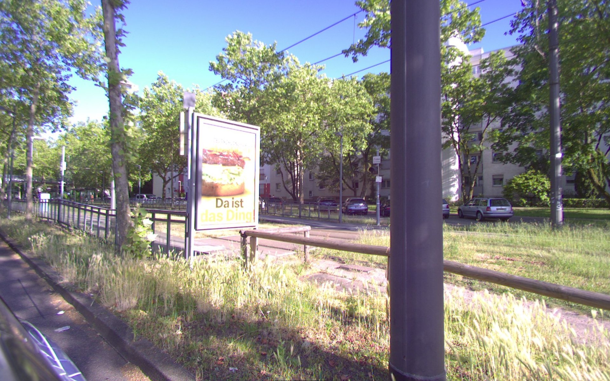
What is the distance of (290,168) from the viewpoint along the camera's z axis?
44.9 meters

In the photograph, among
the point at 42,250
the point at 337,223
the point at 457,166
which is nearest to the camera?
the point at 42,250

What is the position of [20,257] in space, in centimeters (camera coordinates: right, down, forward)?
(-651, 153, 738)

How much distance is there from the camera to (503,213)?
18896mm

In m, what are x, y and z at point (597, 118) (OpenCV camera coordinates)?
(18.01, -4.17, 19.20)

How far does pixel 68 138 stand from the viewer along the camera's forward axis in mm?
67126

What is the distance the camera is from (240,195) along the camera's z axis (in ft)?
19.5

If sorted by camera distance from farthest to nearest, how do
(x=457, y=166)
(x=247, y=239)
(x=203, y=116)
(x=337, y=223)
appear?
(x=457, y=166) > (x=337, y=223) > (x=247, y=239) > (x=203, y=116)

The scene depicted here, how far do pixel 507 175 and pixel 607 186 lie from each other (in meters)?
8.86

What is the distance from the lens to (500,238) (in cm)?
974

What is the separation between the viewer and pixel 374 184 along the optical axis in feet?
154

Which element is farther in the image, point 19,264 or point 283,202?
point 283,202

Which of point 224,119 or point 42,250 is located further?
point 42,250

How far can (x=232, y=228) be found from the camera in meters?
5.86

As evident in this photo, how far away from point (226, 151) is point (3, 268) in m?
5.35

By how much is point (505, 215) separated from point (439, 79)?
804 inches

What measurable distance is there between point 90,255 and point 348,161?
4172cm

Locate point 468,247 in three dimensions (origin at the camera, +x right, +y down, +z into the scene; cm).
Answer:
(444, 149, 838)

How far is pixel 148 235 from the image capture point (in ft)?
17.8

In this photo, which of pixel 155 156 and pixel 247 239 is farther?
pixel 155 156

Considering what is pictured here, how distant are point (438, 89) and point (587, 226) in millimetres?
12335

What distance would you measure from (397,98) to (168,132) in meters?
30.1

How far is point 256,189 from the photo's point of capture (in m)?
6.22
